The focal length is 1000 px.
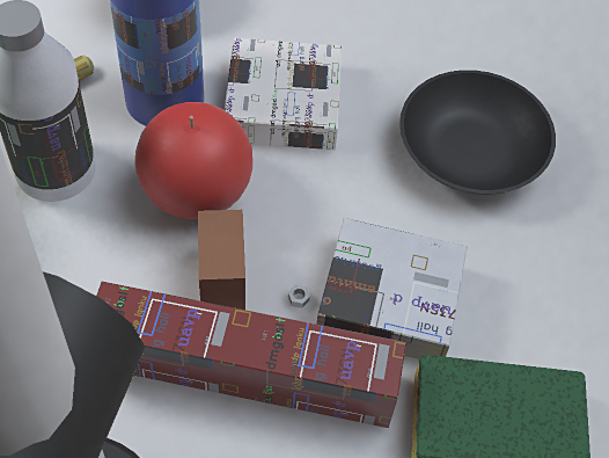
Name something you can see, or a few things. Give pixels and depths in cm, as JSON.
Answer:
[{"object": "nut", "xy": [301, 291], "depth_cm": 67.3}, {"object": "box", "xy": [394, 286], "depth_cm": 65.0}, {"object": "bowl", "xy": [477, 131], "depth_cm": 75.4}]

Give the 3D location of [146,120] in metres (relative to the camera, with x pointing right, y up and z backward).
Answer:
(-0.117, 0.081, -0.740)

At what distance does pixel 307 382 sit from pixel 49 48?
0.843 feet

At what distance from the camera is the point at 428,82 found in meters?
0.748

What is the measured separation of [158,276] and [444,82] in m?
0.260

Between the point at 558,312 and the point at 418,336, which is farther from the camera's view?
the point at 558,312

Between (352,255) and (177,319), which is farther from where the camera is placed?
(352,255)

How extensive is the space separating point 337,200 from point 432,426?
0.189m

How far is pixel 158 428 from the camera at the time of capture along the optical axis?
621 mm

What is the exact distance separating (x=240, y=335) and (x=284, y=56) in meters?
0.247

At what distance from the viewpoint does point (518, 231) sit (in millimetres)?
712

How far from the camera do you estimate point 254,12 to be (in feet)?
2.674

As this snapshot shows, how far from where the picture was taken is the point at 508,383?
61.9 centimetres

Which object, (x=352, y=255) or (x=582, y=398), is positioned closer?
(x=582, y=398)

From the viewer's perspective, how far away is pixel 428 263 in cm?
66.1

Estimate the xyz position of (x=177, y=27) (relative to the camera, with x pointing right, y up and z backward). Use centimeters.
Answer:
(-8.4, 13.4, -66.2)

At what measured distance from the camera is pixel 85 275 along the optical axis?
0.676m

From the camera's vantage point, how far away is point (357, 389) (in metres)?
0.590
